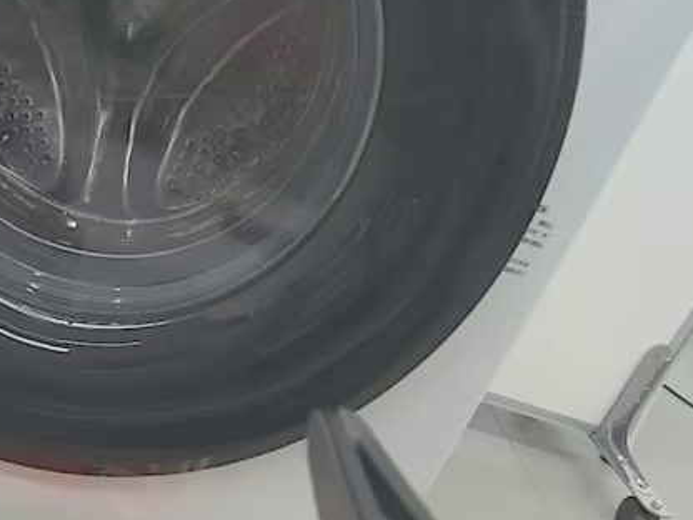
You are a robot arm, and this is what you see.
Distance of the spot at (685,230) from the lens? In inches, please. 48 inches
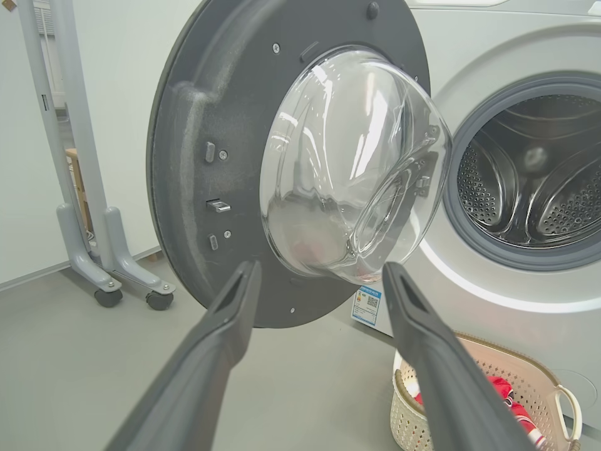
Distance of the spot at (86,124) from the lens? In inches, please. 28 inches
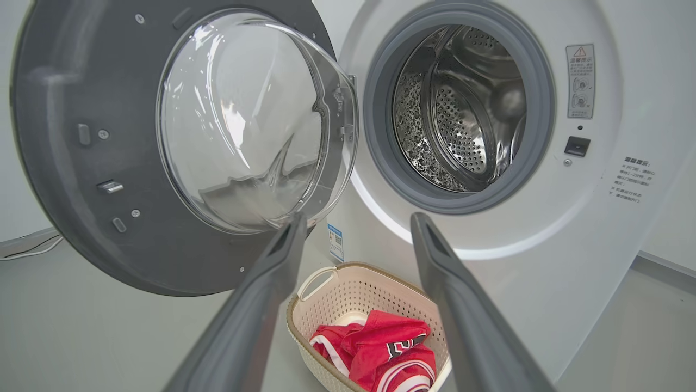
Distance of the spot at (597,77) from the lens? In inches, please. 11 inches
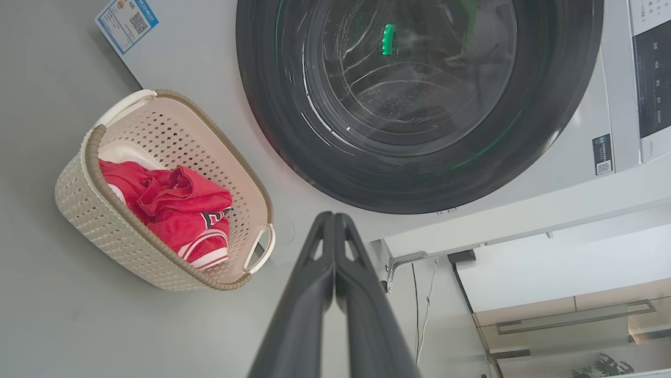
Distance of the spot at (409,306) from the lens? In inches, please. 65 inches
